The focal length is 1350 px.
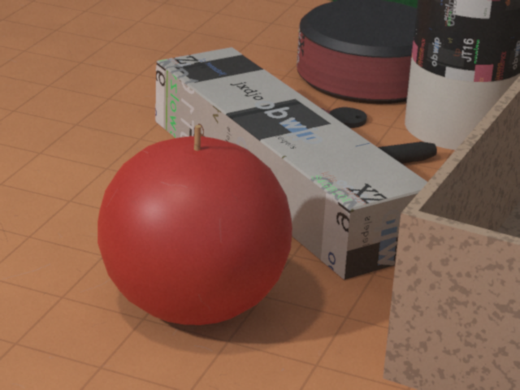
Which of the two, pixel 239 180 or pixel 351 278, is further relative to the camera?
pixel 351 278

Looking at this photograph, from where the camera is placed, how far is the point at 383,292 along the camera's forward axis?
0.59 meters

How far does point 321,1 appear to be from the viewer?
91.6 centimetres

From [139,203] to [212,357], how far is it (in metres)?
0.07

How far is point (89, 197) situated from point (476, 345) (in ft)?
0.74

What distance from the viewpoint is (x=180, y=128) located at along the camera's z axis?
709 mm

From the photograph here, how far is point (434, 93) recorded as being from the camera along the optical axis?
0.71 m

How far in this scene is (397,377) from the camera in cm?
53.3

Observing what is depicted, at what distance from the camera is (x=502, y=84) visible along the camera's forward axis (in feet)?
2.32

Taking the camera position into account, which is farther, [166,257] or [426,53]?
[426,53]

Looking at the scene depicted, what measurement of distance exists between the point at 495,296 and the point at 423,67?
0.24 m

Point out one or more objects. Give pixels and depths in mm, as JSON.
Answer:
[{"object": "box", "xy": [301, 150], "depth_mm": 630}]

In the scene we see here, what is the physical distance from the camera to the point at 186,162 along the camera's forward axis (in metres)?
0.53

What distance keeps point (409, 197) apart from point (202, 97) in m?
0.14

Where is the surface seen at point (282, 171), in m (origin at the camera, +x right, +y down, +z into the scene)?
(0.010, -0.011, 0.626)

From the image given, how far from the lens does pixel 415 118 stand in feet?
2.40

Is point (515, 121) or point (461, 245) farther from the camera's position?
point (515, 121)

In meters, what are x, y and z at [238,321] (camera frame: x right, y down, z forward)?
(-0.009, 0.053, 0.568)
